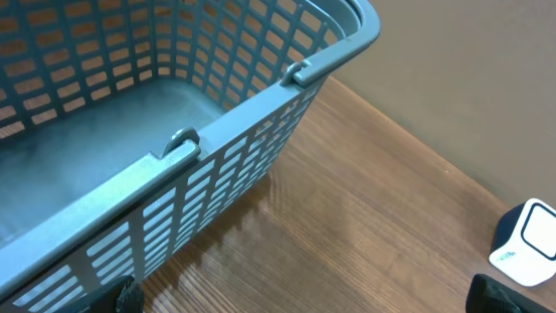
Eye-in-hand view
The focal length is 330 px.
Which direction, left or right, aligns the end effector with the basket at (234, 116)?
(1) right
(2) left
(2) left
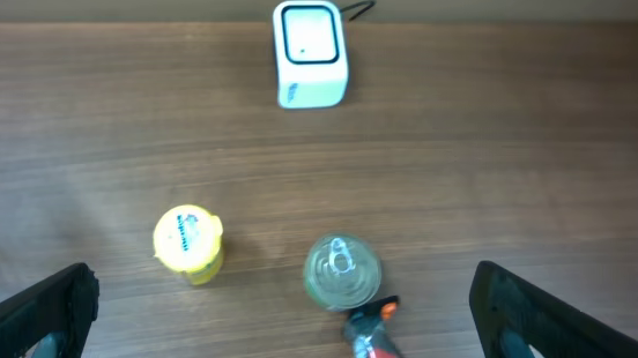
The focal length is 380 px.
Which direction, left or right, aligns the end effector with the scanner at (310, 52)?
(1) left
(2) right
(2) right
